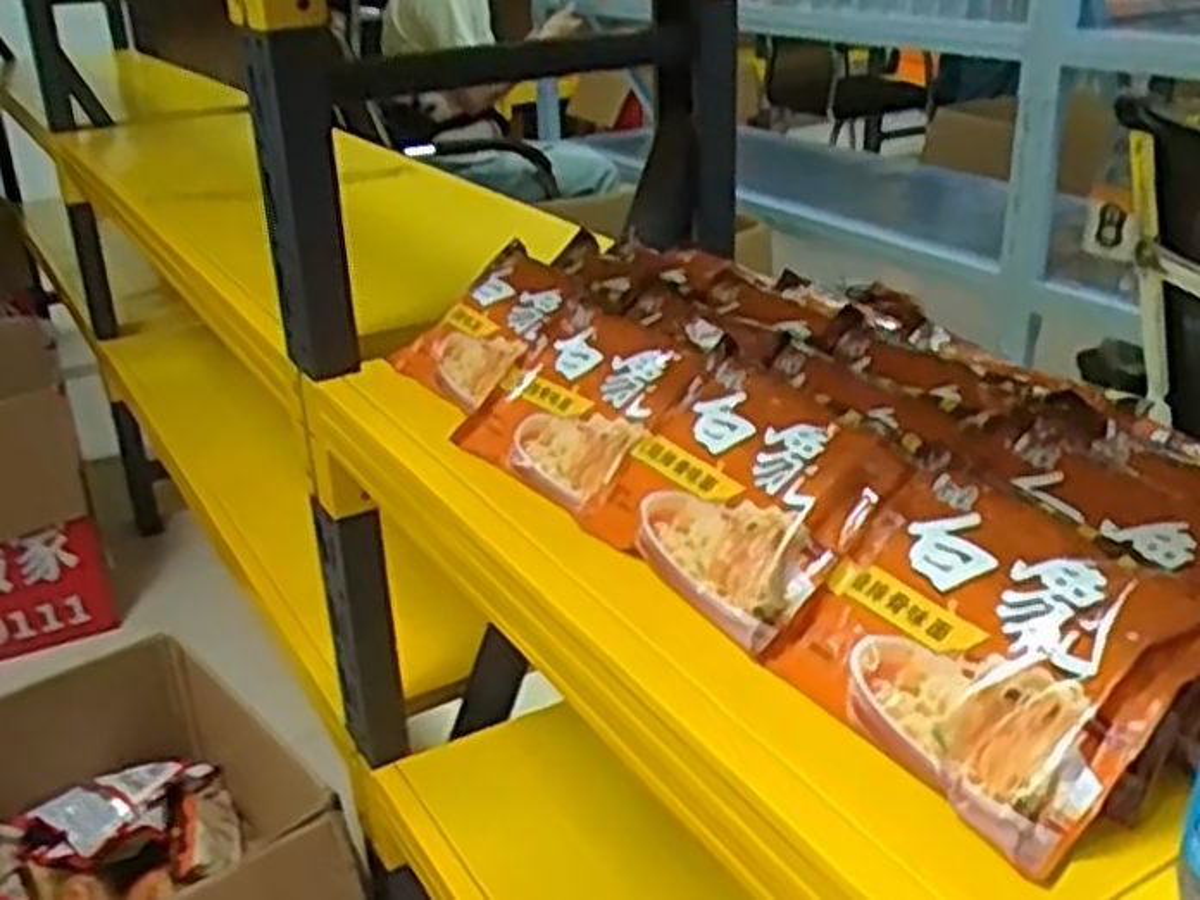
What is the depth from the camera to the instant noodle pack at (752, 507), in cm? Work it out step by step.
Edges: (820, 404), (674, 588)
True size across the view: about 12.5 cm
Size in the image = sqrt((820 - 674)^2 + (588 - 404)^2) = 235 px
Focal length: about 1190 px
Distance = focal length * true size / size in the image = 1190 * 12.5 / 235 = 63.3 cm
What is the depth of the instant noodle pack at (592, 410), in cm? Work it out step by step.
Edges: (635, 322), (516, 477)
True size across the view: about 12.5 cm
Size in the image = sqrt((635 - 516)^2 + (477 - 322)^2) = 195 px
Distance = focal length * true size / size in the image = 1190 * 12.5 / 195 = 76.3 cm
